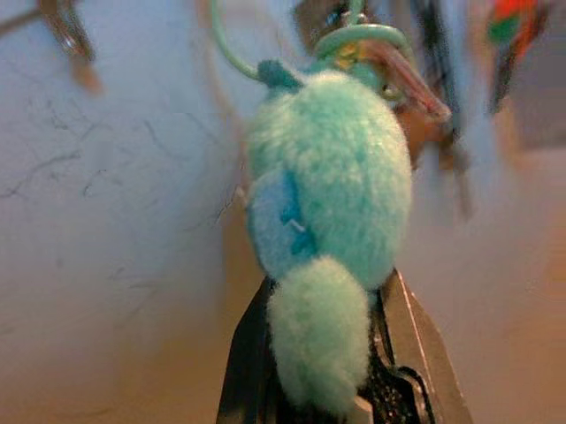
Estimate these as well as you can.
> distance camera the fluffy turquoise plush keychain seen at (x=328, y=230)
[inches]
approximately 2.6in
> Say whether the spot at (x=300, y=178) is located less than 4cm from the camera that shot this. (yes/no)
no
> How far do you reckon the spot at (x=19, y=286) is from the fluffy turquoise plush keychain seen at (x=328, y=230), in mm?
approximately 73mm
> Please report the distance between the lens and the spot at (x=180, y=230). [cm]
approximately 10.0cm
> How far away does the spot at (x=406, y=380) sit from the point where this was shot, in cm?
approximately 6.5cm
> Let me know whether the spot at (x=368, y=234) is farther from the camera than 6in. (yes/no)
no
